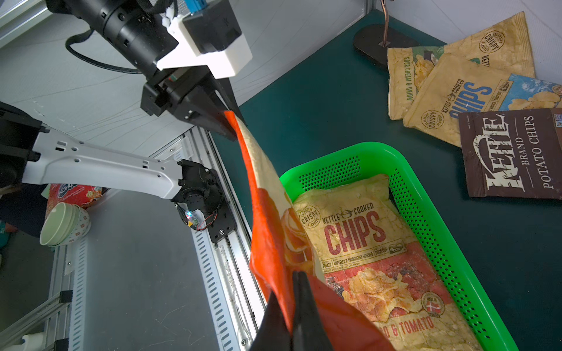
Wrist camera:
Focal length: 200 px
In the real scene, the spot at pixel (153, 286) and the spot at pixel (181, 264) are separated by 0.08 m, point to point.
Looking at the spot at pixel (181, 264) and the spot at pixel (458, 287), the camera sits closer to the spot at pixel (458, 287).
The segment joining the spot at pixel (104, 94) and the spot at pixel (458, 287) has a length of 0.87 m.
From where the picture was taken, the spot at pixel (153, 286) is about 0.50 m away.
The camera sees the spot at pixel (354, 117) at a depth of 0.55 m.
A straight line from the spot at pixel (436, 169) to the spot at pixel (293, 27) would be 0.55 m long.
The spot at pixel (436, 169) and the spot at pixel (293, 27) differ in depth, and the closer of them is the spot at pixel (436, 169).
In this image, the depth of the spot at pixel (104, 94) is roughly 0.55 m.
